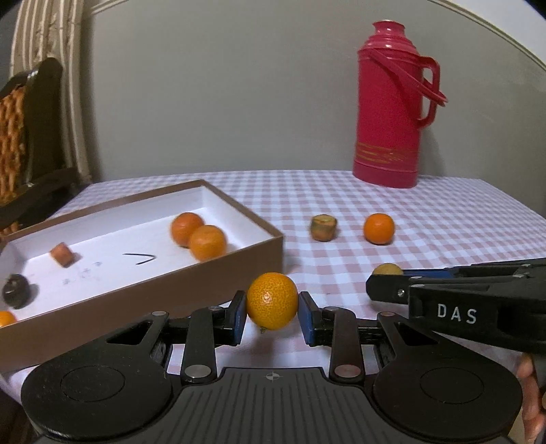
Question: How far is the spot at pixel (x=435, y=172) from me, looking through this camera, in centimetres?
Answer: 59.4 centimetres

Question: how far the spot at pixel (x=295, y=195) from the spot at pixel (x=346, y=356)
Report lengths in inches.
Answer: 14.8 inches

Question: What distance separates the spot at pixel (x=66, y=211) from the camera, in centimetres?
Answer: 40.1 centimetres

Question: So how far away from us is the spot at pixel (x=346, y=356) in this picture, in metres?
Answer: 0.068 metres

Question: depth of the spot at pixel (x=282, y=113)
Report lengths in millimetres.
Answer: 547 millimetres

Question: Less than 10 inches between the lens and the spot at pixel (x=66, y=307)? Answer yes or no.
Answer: yes

